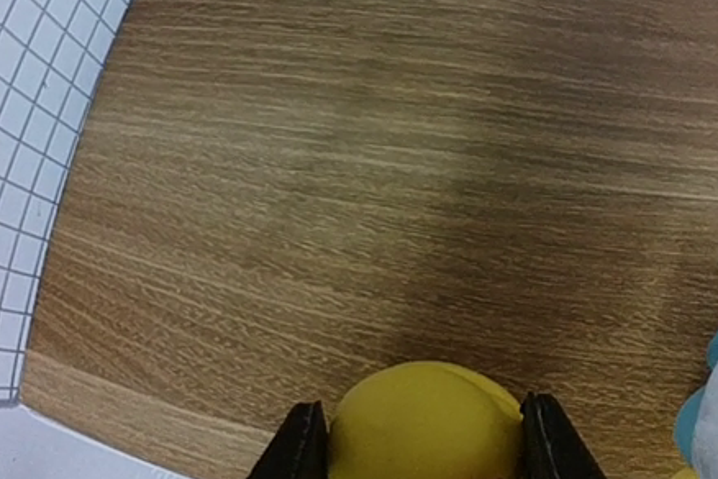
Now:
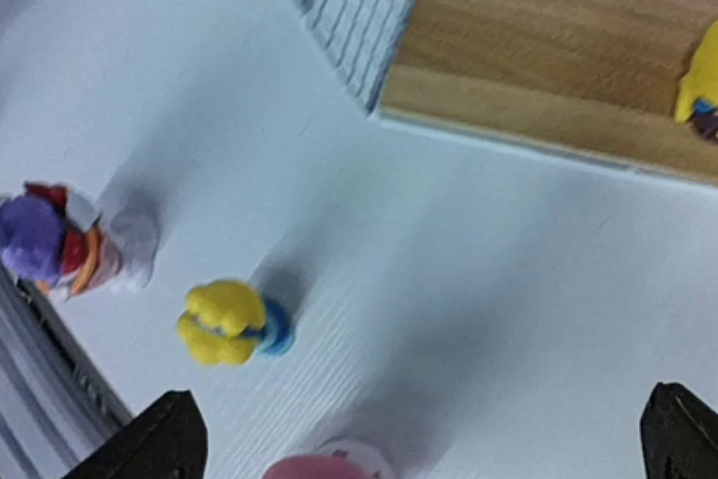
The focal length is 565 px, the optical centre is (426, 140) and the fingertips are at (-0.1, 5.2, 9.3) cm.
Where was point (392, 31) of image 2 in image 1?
[25, 296]
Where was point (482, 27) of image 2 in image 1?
[114, 298]
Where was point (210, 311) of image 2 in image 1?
out of view
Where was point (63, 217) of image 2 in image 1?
out of view
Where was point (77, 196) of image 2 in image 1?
out of view
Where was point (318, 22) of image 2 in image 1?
out of view
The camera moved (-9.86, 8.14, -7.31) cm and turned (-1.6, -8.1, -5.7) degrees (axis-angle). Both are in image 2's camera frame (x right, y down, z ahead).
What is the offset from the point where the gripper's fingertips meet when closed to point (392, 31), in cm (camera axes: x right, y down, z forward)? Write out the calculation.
Match in image 1: (25, 296)
Lens distortion: too large to triangulate
Depth ≈ 23.7 cm
Right of the camera = (x - centre x) * depth / focal length = (392 - 426) * 23.7 / 565 = -1.4 cm
Down from the camera = (y - centre y) * depth / focal length = (31 - 140) * 23.7 / 565 = -4.6 cm
Offset = (right, down, depth) - fingertips = (-1.4, -4.6, 23.7) - (-0.1, 5.2, 9.3) = (-1.3, -9.8, 14.4) cm
Would closing now pinch that exact spot? no
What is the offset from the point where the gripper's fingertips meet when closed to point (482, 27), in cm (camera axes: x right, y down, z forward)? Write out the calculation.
Match in image 1: (114, 298)
Lens distortion: too large to triangulate
Depth ≈ 23.2 cm
Right of the camera ≈ 2.4 cm
Down from the camera ≈ -4.8 cm
Offset = (right, down, depth) - fingertips = (2.4, -4.8, 23.2) - (-0.1, 5.2, 9.3) = (2.5, -10.0, 13.9) cm
Would closing now pinch that exact spot? no
